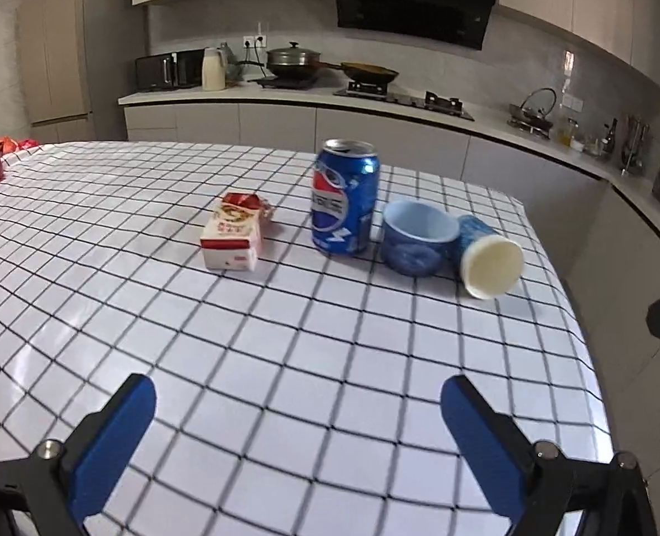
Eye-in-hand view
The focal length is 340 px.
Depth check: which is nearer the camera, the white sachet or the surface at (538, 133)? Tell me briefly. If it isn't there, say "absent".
absent
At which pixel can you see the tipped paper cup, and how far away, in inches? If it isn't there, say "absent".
(489, 259), 12 inches
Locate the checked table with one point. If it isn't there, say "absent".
(305, 401)
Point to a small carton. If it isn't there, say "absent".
(234, 237)
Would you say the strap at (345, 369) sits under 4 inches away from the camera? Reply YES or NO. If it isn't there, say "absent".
absent
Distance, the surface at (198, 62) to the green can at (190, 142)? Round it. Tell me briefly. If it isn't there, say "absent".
absent
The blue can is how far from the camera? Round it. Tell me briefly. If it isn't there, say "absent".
It's 12 inches away.
